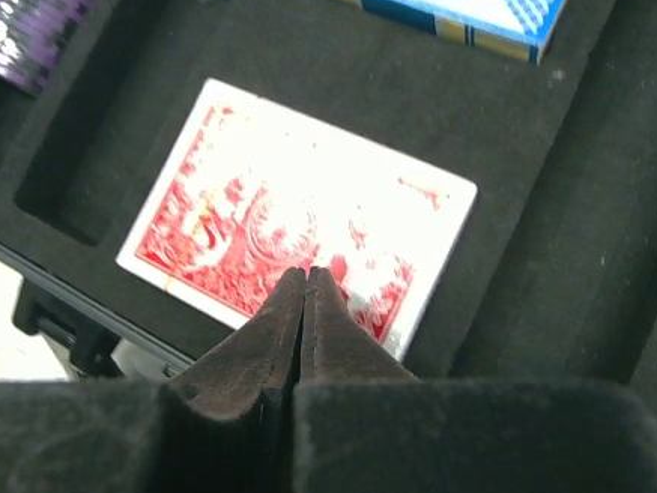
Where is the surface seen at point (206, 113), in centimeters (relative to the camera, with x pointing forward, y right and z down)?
(18.3, -3.8, -4.2)

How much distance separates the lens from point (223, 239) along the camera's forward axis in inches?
6.91

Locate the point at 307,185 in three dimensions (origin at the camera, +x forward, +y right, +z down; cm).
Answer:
(17.1, -0.6, -1.8)

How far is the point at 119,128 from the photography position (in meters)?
0.221

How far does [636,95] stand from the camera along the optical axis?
0.179 metres

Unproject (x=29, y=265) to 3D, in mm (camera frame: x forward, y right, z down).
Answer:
(198, -100, 6)

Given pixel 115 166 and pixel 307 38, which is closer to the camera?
pixel 307 38

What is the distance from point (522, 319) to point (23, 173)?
17.3cm

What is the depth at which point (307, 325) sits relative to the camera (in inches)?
4.14

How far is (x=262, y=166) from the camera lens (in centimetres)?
17.6

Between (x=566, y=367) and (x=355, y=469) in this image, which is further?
(x=566, y=367)

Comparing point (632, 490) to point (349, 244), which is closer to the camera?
point (632, 490)

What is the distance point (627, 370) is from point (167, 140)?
0.496 feet

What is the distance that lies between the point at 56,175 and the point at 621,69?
0.648 feet

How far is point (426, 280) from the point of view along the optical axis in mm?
159

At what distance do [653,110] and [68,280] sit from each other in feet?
0.634

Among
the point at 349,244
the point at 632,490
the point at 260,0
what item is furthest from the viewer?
the point at 260,0

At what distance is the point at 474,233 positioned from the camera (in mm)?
164

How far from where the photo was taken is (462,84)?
17.1cm

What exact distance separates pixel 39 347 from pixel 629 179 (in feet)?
0.796

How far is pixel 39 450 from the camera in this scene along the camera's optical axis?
33 mm

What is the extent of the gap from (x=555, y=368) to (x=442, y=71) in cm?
9.4

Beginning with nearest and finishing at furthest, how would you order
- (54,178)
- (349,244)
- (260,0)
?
(349,244), (260,0), (54,178)
